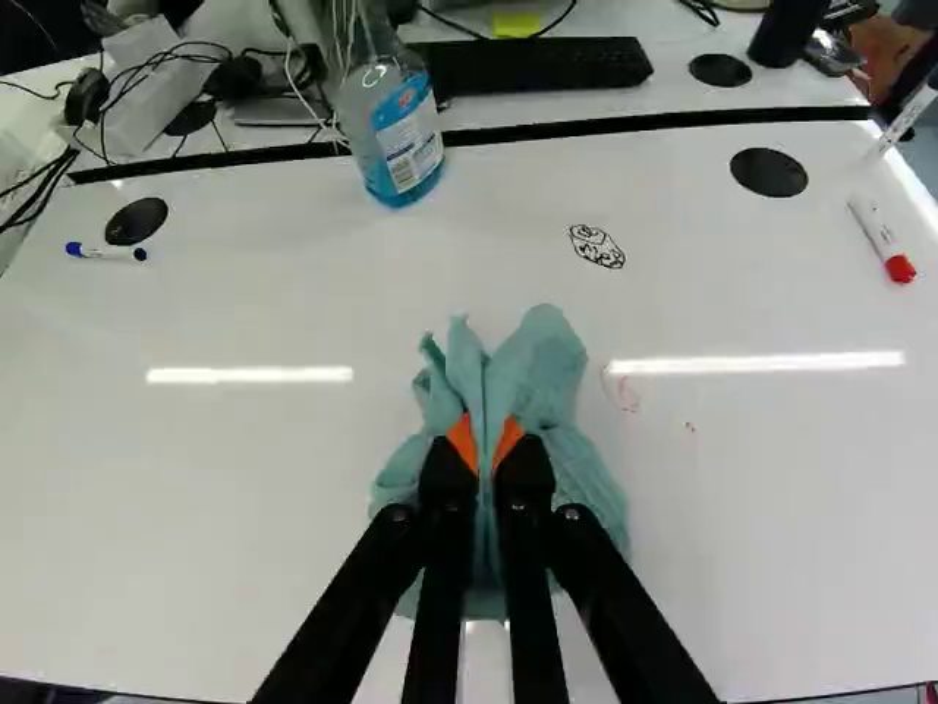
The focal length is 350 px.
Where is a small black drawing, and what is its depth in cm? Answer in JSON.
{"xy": [597, 248], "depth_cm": 39.5}
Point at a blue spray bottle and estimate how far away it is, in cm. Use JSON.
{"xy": [403, 140], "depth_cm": 37.8}
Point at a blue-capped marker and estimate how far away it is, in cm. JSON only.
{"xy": [106, 254], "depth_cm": 43.3}
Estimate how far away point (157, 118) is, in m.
0.522
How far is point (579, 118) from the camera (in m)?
0.485
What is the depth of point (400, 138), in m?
0.374
